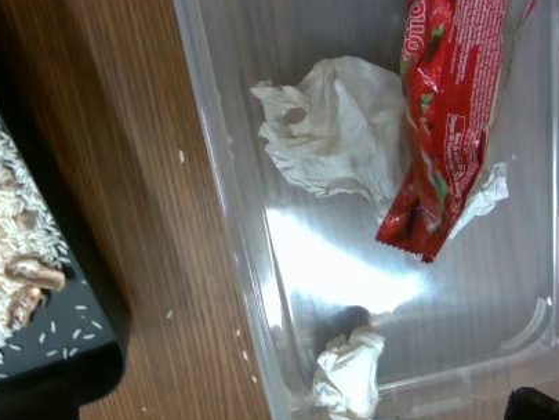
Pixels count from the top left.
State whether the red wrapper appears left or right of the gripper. Right for the red wrapper.
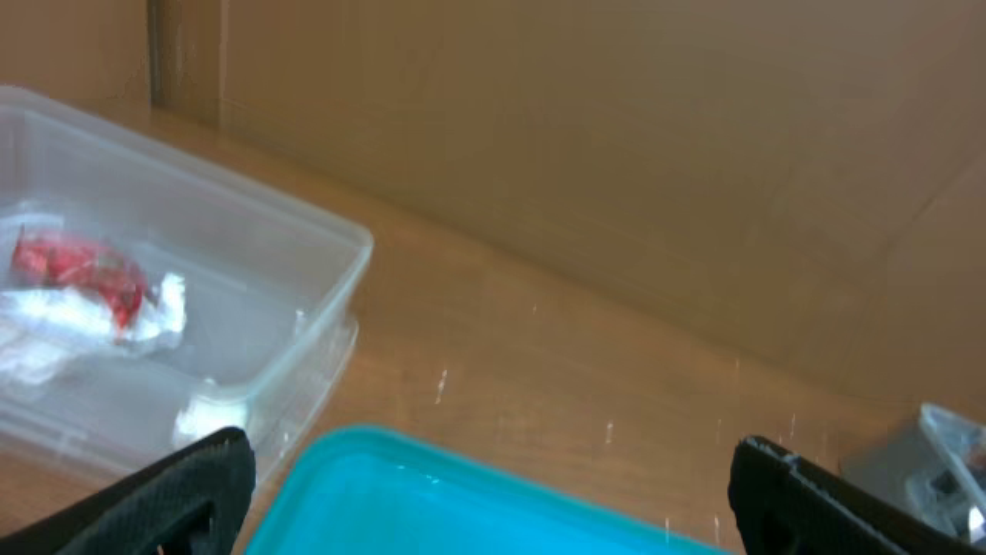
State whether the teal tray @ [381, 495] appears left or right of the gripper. Left for the teal tray.
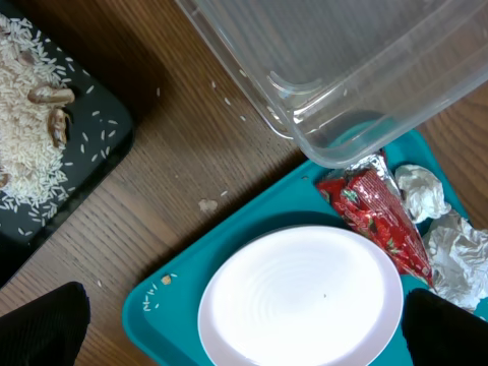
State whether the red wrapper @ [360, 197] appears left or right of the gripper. Right for the red wrapper.
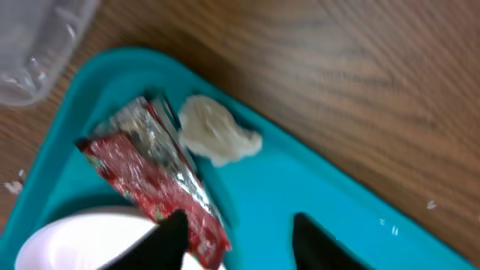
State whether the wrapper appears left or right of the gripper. Left for the wrapper.
